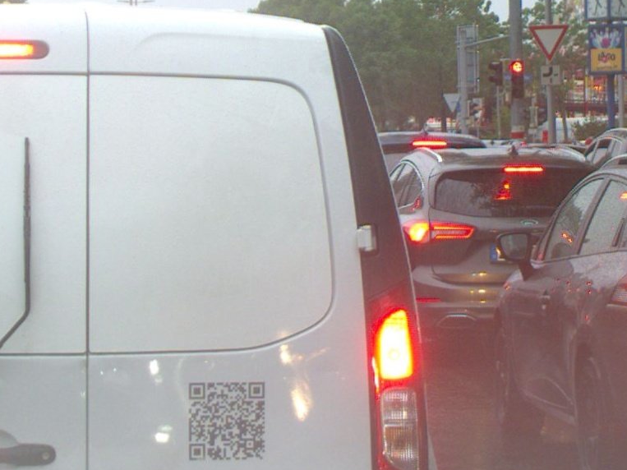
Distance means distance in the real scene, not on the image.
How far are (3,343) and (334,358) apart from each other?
65cm

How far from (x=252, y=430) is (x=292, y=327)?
212 mm

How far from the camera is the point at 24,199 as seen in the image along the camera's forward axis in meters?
5.48

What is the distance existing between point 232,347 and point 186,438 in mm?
200

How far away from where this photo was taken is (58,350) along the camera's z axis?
5.47 metres

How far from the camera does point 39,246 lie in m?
5.44

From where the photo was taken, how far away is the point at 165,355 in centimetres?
549

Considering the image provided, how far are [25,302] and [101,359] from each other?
0.18m

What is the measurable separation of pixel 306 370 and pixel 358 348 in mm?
110

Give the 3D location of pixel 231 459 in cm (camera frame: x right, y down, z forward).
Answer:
(-16, 44, 551)

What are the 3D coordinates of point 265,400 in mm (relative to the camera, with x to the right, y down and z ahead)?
(-94, 323, 5520)

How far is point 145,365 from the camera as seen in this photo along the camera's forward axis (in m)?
5.47

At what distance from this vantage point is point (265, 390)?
5.53 metres

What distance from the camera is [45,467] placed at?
547 cm

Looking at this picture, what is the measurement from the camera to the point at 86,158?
216 inches

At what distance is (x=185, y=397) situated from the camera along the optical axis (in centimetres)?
549

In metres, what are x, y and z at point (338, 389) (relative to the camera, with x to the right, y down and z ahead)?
(0.05, 0.30, 5.51)
